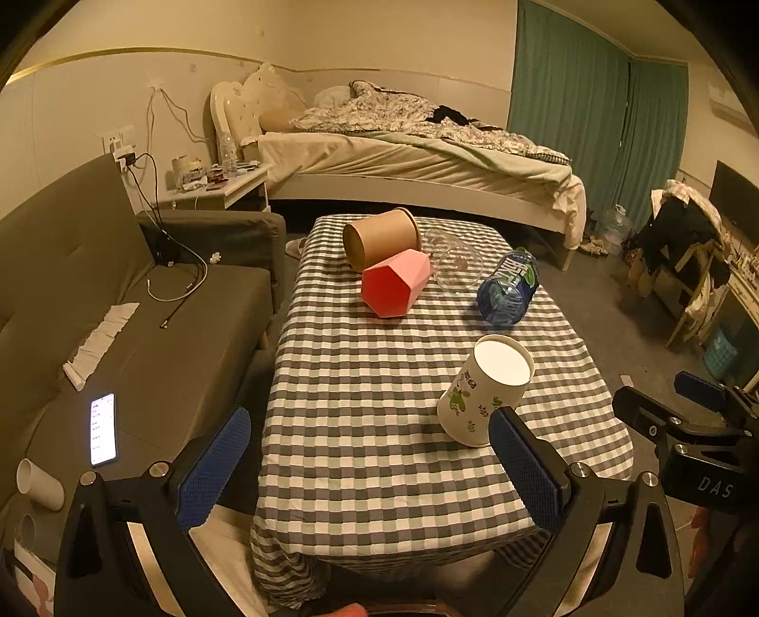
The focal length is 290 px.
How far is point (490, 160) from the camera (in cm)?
118.7
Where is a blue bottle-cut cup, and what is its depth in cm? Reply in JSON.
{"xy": [508, 287], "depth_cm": 31.0}
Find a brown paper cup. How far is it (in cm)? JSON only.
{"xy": [382, 236], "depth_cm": 37.7}
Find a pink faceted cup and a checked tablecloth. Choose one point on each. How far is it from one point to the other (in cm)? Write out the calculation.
Pink faceted cup: pixel (396, 283), depth: about 31.6 cm
Checked tablecloth: pixel (380, 427), depth: about 24.2 cm
Gap in the image plane: about 13.6 cm
Depth gap = 31.6 - 24.2 = 7.4 cm
Straight-line distance = sqrt(gap in the image plane^2 + depth gap^2) = sqrt(13.6^2 + 7.4^2) = 15.5 cm
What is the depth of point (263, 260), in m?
0.803
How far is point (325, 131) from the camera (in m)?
1.277
